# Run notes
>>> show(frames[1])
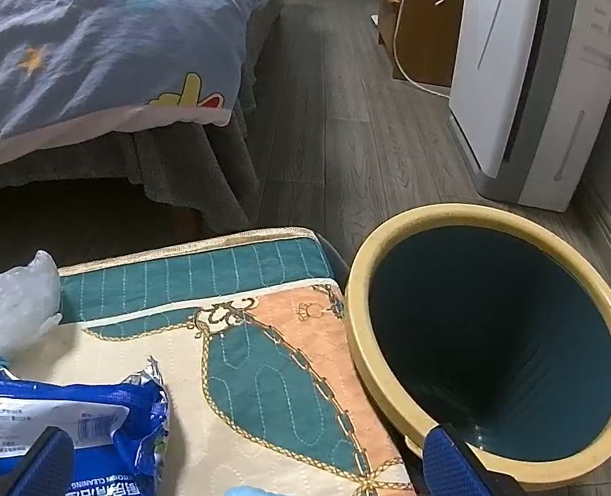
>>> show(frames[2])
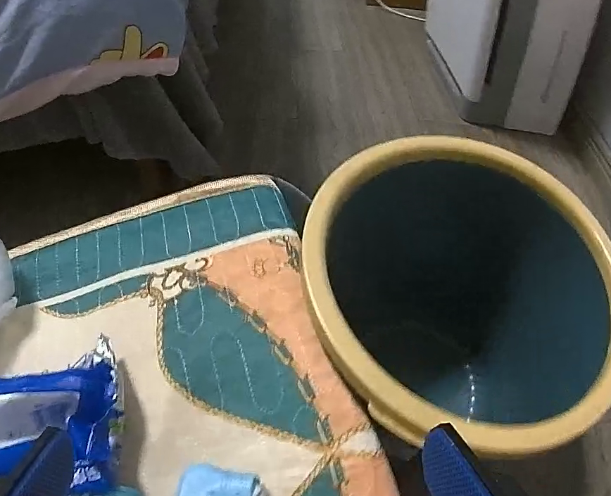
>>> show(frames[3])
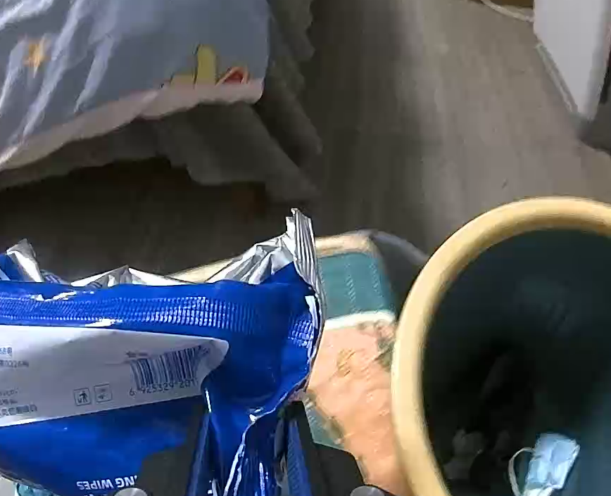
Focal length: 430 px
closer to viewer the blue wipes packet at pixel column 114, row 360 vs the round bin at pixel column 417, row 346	the blue wipes packet
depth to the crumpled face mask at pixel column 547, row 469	35.6 centimetres
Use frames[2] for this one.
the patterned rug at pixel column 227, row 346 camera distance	27.1 centimetres
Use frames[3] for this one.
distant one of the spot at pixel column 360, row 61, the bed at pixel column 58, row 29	the spot at pixel column 360, row 61
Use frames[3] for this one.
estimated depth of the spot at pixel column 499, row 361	37.6 centimetres
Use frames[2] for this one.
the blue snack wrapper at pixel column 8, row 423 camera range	18.7 centimetres
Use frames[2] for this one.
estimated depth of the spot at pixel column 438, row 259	43.4 centimetres
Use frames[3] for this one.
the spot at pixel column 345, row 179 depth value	69.0 centimetres
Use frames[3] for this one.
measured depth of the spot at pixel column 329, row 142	75.0 centimetres
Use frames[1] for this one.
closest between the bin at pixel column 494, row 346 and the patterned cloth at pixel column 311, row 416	the patterned cloth
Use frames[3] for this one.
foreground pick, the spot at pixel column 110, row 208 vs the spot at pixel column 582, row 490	the spot at pixel column 582, row 490
